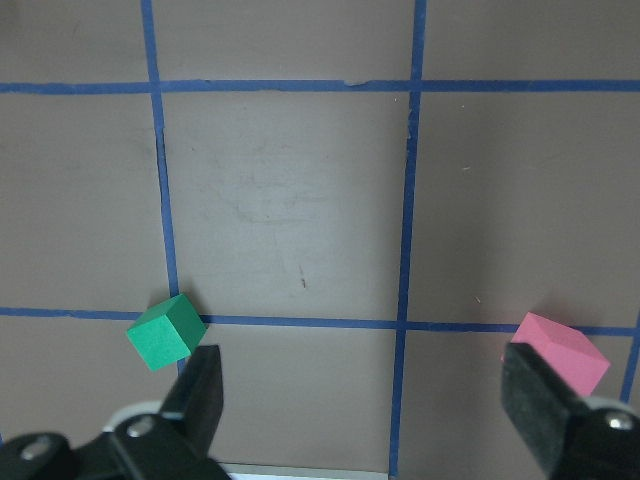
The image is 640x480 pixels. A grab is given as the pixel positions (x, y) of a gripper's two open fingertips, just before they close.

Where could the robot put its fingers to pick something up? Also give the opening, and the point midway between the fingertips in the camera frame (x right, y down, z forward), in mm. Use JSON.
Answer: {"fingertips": [[130, 321], [209, 336]], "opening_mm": 83, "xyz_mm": [-163, 93, 481]}

